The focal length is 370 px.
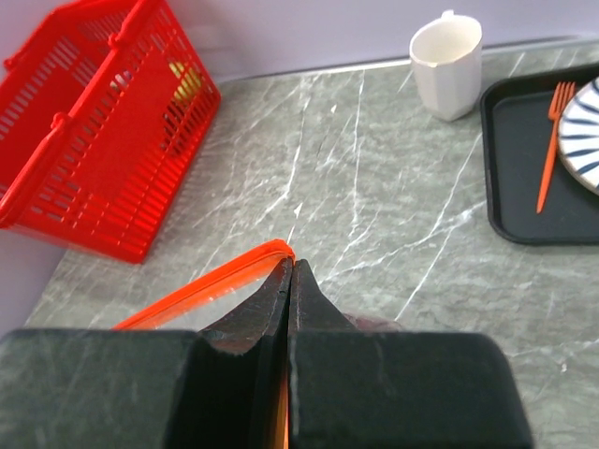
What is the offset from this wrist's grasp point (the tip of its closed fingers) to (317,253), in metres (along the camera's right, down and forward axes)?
(0.021, 0.024, 0.355)

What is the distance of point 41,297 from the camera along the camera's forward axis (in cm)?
70.5

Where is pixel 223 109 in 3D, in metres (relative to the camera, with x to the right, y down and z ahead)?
(-0.169, -0.229, 0.747)

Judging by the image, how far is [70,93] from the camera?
0.742m

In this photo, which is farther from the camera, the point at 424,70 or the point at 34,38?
the point at 34,38

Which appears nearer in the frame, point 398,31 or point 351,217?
point 351,217

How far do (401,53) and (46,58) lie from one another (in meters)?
0.668

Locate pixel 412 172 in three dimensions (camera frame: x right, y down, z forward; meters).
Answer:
(0.145, -0.069, 0.505)

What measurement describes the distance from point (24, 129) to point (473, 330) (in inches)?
32.08

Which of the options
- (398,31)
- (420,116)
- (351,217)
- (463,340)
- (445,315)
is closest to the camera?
(463,340)

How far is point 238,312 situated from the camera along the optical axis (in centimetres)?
9.1

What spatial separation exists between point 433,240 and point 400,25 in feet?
1.154

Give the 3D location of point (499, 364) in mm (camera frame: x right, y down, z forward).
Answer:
(17, 13, 32)

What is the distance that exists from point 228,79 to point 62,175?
16.82 inches

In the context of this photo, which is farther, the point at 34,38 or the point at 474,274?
the point at 34,38

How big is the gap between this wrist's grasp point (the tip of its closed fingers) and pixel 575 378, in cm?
33.8

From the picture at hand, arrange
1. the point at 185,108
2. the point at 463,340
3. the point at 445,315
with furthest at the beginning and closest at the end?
the point at 185,108 → the point at 445,315 → the point at 463,340

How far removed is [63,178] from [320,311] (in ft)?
1.686

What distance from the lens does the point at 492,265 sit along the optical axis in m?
0.408

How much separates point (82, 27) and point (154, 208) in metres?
0.413

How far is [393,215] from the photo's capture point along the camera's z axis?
486 millimetres

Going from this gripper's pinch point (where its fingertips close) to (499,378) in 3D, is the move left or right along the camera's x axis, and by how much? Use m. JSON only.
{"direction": "right", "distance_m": 0.022}

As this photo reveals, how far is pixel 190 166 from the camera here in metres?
0.703

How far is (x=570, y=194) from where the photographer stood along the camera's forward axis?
40.8 cm

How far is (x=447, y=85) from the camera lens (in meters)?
0.450

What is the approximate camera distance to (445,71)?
1.413ft

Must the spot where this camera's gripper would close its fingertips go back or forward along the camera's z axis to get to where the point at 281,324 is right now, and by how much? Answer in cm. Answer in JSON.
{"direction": "back", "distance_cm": 6.3}
